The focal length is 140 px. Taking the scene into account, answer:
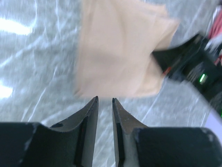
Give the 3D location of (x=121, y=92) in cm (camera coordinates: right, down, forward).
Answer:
(2.9, 2.0, 35.1)

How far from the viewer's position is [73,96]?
294 millimetres

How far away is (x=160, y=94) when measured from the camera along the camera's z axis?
0.43 metres

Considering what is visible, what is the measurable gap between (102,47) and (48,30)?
0.11 meters

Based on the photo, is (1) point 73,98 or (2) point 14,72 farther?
(1) point 73,98

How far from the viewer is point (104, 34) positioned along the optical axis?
289 millimetres

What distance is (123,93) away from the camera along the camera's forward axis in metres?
0.35

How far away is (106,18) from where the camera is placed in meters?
0.28

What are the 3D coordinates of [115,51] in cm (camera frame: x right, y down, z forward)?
(1.1, -7.5, 30.8)

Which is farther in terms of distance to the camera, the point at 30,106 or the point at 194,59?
the point at 30,106

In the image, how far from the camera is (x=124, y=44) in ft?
1.03

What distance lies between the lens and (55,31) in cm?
24.4

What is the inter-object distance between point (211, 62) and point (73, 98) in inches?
10.47

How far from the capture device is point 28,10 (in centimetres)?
21.7

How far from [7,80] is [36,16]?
11.8 cm

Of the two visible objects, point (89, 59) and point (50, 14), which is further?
point (89, 59)

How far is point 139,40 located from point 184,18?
0.18 m

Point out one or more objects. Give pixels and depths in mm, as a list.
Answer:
- tan shirt (118, 52): 312 mm
